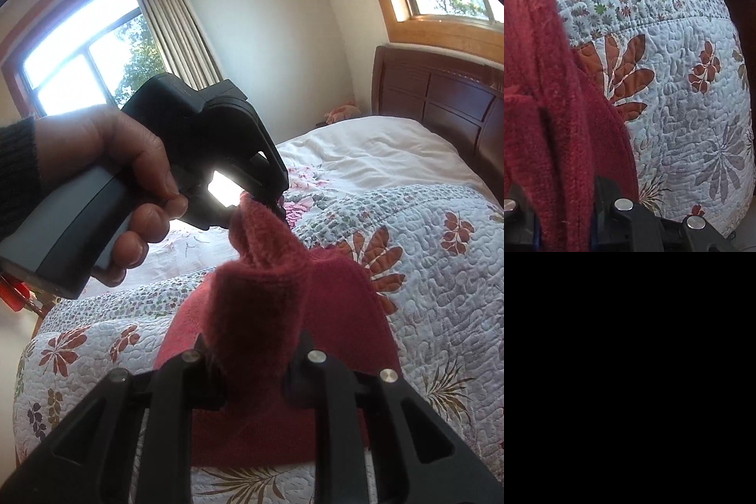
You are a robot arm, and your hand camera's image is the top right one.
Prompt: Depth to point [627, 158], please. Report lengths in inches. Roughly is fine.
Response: Maybe 10 in.

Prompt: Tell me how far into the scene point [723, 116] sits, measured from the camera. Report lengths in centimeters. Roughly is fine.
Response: Depth: 43 cm.

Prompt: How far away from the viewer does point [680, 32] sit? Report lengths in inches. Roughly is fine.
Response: Roughly 13 in.

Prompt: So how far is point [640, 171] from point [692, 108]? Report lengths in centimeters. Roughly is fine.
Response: Roughly 13 cm.

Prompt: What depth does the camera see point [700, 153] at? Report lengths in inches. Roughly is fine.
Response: Close to 17 in.

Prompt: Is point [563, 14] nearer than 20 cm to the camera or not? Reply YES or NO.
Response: NO.

